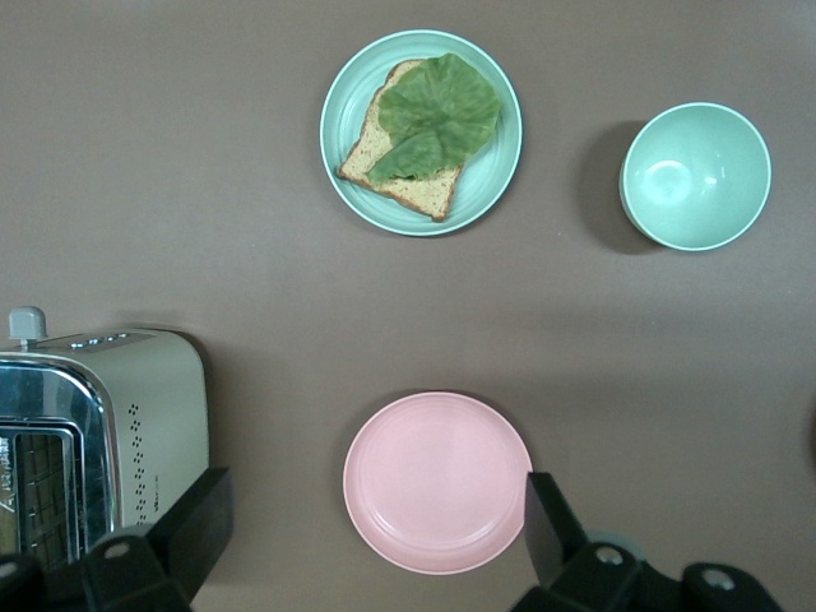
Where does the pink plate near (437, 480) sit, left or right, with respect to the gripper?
right
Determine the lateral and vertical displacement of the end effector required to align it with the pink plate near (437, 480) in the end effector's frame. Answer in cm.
3.8 cm to the right / 15.4 cm down
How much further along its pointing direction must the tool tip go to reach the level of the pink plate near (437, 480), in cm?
36.3 cm
